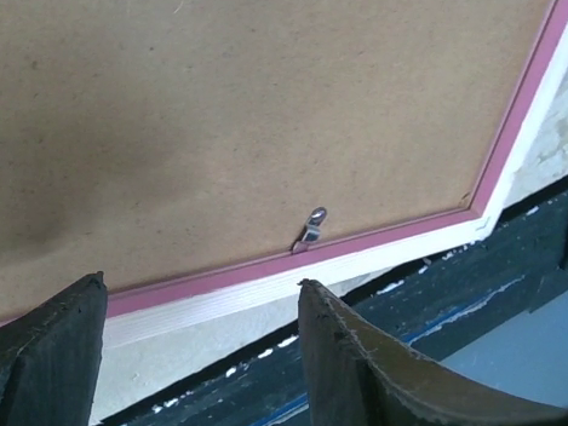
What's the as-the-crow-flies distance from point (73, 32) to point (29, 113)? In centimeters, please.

About 2.4 cm.

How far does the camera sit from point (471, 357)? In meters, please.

I'd estimate 0.421 m.

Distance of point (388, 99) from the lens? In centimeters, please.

Maybe 19.7 cm.

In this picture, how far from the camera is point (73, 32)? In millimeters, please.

Approximately 122 mm.

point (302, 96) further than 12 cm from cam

yes

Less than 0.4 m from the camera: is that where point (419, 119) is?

yes

